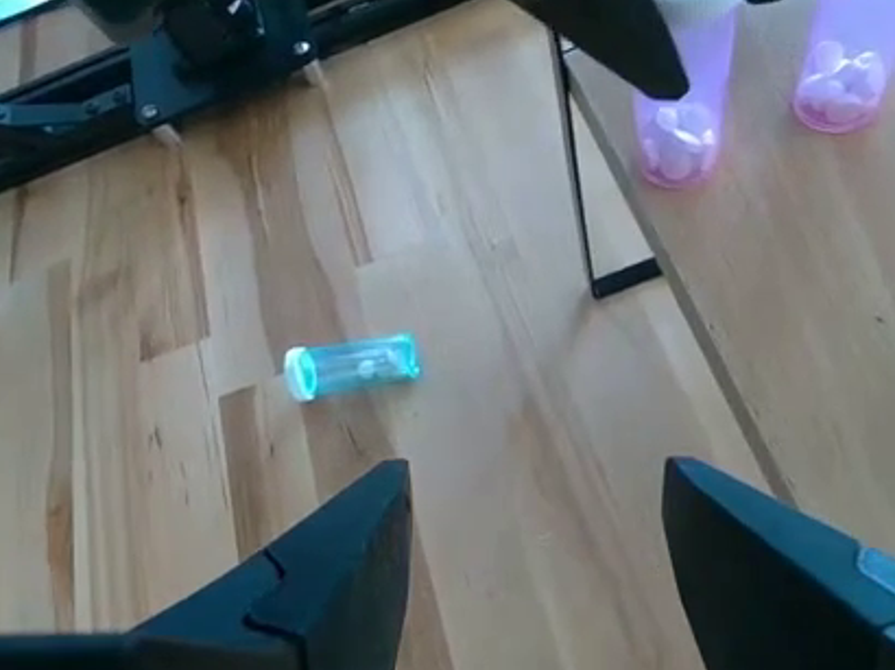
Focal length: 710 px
Question: If you reflected this image in a mirror held along its bottom edge, would the reflection show the white cap near (693,7) to the right or left of the pink bottle near (848,36)? Return JSON.
Answer: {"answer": "left"}

Question: If this photo is mirrored horizontally, which side of the white cap near (693,7) will the pink bottle near (848,36) be on, right or left? Return JSON.
Answer: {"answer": "left"}

